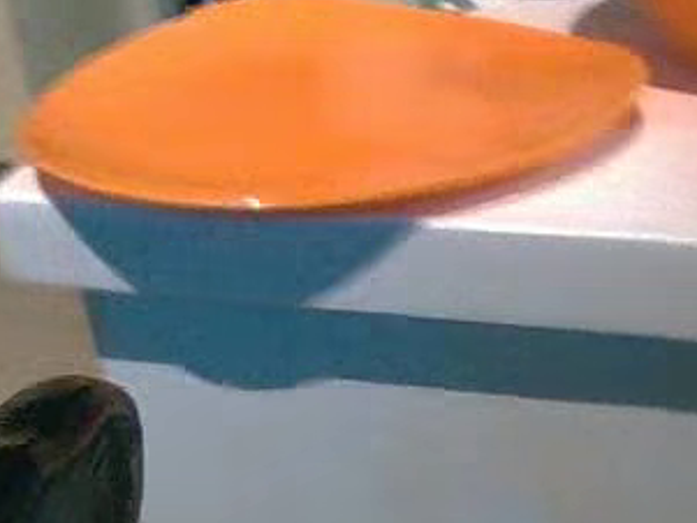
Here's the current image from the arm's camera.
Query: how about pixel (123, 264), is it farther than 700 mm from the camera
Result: Nope
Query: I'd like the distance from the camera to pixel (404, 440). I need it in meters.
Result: 0.357 m
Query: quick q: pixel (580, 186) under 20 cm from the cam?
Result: Nope
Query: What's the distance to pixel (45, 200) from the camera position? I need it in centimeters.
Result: 32.5 cm
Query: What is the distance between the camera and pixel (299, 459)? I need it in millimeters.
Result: 375 mm
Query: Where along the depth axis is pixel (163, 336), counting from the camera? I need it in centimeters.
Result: 35.8 cm
